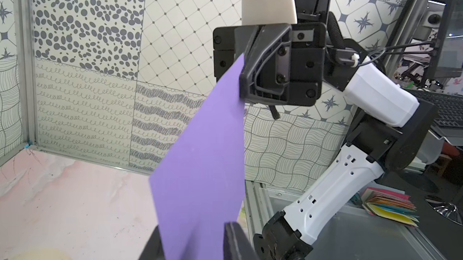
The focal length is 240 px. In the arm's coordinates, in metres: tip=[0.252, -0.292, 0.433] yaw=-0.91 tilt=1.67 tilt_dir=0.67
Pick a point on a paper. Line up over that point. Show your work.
Paper: at (200, 182)
Spot straight below the gripper: (197, 236)
Error right in the picture ≈ -0.001 m
Error up in the picture ≈ 0.012 m
Picture right, in the arm's axes = (cos(yaw), sin(yaw)) = (cos(-0.91), sin(-0.91)) = (0.614, -0.790)
Picture up, in the arm's axes = (-sin(yaw), cos(yaw)) = (0.790, 0.614)
Move = error right × picture right + error up × picture up = -0.001 × (0.614, -0.790) + 0.012 × (0.790, 0.614) = (0.009, 0.008) m
New position = tip + move = (0.252, -0.292) + (0.009, 0.008) = (0.261, -0.284) m
Length of the move = √(0.009² + 0.008²) = 0.012 m
Already lined up (within 0.02 m)? 0.012 < 0.02, so yes
